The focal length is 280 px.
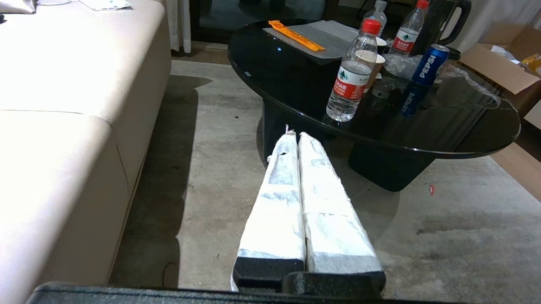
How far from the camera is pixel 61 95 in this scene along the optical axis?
54.8 centimetres

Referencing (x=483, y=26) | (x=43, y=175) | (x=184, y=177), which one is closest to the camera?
(x=43, y=175)

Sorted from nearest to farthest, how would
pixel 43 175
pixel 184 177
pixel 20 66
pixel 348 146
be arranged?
pixel 43 175 < pixel 20 66 < pixel 184 177 < pixel 348 146

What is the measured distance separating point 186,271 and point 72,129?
1.511 ft

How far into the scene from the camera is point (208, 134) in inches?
46.95

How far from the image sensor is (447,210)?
1081 millimetres

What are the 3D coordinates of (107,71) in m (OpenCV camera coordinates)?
(-0.380, -0.199, 0.638)

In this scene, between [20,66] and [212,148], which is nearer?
[20,66]

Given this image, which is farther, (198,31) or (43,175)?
(198,31)

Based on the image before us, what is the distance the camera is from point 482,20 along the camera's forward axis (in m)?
1.816

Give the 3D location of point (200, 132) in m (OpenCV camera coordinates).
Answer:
(-0.305, -0.106, 1.193)

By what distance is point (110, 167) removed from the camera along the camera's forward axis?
532 mm

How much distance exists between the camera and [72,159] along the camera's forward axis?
1.424 ft

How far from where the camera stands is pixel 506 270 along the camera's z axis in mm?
915

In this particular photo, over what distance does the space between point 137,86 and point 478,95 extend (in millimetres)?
1006

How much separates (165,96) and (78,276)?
1.082m

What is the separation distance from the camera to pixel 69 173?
41.5 centimetres

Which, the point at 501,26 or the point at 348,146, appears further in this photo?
the point at 501,26

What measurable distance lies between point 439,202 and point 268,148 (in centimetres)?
73.7

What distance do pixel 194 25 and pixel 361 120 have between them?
1592mm

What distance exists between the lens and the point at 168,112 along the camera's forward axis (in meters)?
1.260

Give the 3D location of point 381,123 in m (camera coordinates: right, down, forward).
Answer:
(0.264, -0.079, 0.652)

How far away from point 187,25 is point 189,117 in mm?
730
